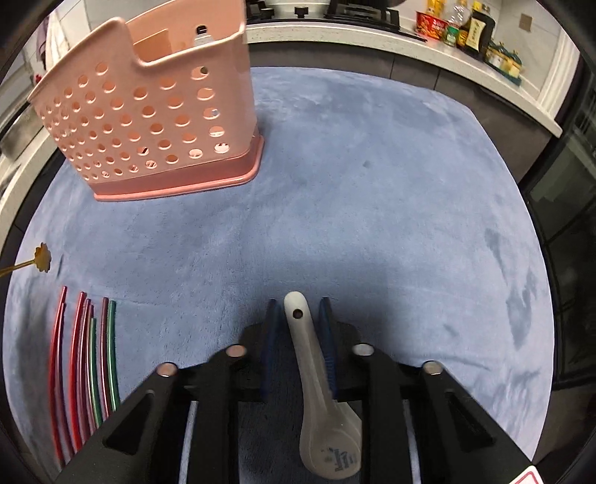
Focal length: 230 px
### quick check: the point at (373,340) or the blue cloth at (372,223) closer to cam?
point at (373,340)

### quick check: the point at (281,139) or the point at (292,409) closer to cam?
point at (292,409)

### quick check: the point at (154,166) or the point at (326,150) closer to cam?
point at (154,166)

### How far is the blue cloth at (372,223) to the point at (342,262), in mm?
36

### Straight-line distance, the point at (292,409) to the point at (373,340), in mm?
57

